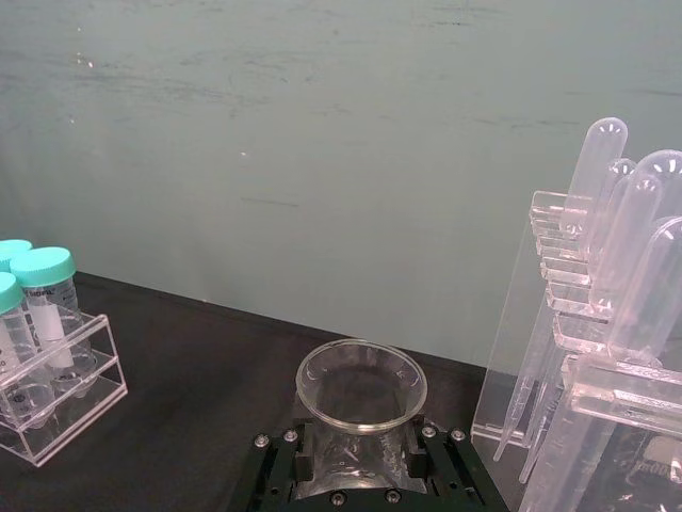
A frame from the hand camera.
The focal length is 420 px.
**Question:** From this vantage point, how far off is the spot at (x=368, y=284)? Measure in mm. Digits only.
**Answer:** 818

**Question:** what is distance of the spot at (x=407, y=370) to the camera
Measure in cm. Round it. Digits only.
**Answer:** 15

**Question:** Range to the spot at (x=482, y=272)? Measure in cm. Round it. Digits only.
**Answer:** 73

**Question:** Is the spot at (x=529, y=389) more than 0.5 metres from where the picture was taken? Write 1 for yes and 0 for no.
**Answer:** 0

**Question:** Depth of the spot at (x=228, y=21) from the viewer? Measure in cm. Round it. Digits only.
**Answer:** 67

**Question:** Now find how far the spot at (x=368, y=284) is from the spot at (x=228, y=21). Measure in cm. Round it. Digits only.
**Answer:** 51

